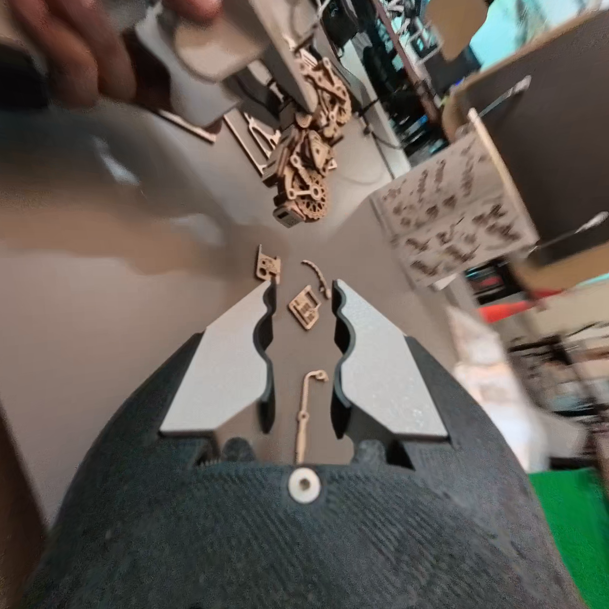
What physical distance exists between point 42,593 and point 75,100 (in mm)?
178

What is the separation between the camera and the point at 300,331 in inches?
8.75

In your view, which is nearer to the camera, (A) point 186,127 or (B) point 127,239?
(B) point 127,239

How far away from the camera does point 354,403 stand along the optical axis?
70 mm

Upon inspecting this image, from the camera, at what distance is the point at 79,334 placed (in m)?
0.126

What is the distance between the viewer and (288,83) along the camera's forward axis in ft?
0.510

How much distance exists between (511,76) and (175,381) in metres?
0.558

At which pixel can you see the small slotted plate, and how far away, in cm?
(304, 311), 22.9 cm

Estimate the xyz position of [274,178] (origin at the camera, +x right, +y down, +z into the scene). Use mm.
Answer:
(-18, -76, 159)

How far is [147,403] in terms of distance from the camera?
6.9cm

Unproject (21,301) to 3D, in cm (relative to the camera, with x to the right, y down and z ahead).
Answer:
(-12.5, -0.1, 11.6)

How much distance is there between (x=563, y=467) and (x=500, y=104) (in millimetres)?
2455

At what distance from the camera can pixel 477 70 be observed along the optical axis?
1.897 metres

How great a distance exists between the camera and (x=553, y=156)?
0.359m

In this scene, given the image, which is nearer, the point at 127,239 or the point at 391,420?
the point at 391,420

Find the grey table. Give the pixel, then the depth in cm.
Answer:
(77,313), 12.8 cm

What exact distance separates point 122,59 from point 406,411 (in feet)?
0.627

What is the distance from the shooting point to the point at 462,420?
0.066 m

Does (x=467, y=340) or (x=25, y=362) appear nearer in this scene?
(x=25, y=362)
